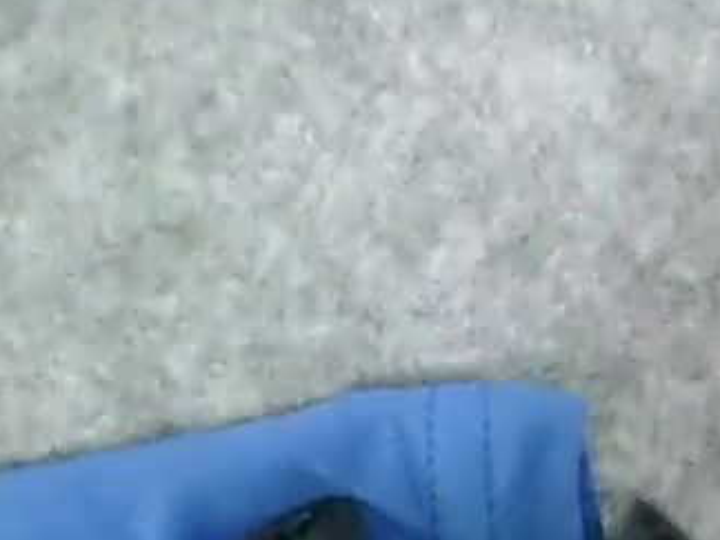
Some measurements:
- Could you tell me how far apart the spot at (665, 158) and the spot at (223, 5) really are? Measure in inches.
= 2
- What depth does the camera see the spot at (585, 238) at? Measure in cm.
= 12
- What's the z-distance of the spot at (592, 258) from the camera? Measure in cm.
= 12
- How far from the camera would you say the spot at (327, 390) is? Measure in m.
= 0.12
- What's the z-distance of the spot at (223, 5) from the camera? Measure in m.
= 0.12
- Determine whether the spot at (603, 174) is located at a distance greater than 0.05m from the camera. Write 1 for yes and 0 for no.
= 1
